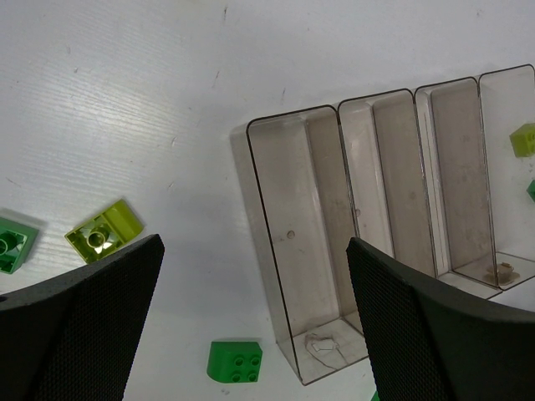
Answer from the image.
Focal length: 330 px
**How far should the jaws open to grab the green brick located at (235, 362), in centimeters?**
5.0 cm

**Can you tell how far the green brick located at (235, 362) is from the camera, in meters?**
0.299 m

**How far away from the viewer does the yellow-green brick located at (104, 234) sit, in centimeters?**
25.7 cm

